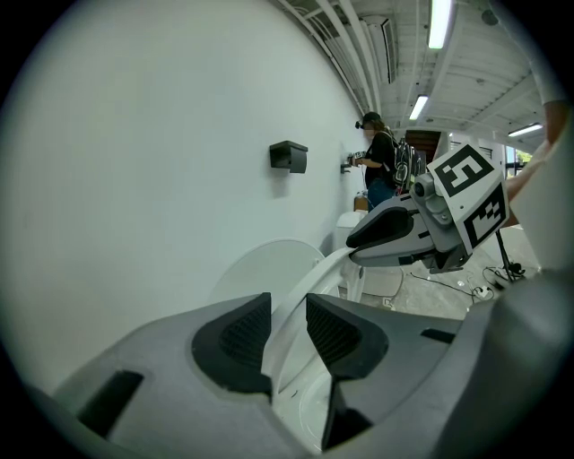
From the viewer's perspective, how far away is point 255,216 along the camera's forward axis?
560 millimetres

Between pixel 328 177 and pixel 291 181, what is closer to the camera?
pixel 291 181

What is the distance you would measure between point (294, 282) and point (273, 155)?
0.53 metres

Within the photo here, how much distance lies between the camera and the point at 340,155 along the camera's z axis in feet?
4.44

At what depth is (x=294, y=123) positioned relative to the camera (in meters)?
0.67

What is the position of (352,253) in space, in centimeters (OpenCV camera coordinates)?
(7.6, 2.8, 14.4)

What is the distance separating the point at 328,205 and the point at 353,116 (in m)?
2.13

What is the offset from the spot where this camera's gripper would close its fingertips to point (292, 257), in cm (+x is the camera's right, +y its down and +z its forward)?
(0.8, 0.6, 16.1)

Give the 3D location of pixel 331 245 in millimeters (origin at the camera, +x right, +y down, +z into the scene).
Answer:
(499, 179, 1417)

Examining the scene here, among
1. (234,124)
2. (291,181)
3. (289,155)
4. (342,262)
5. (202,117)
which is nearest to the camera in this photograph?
(342,262)

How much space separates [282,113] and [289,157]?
11.92 inches

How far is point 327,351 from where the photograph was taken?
2.66 inches

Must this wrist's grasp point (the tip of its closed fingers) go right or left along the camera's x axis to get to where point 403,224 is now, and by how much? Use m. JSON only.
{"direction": "right", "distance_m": 0.152}

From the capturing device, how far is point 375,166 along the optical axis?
1078 mm

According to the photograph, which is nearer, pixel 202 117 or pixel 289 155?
pixel 202 117

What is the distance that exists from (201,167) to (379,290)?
1.40 m

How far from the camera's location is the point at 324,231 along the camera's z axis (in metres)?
1.20

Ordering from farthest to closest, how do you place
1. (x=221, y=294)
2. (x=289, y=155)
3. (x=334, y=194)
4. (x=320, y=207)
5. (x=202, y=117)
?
(x=334, y=194)
(x=320, y=207)
(x=289, y=155)
(x=202, y=117)
(x=221, y=294)

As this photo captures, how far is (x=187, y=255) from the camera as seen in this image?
0.36 m

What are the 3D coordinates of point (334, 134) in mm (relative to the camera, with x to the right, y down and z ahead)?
(490, -950, 1156)

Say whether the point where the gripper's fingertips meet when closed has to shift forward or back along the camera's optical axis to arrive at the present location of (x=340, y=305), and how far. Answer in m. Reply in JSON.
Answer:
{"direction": "back", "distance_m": 0.035}

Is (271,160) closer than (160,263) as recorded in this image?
No

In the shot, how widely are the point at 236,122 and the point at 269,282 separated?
0.54 m

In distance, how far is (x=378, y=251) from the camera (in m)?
0.14

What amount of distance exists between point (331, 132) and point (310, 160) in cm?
59.0

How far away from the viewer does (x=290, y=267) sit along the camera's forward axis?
0.27 metres

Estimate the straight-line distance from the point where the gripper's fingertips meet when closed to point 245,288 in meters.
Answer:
0.12
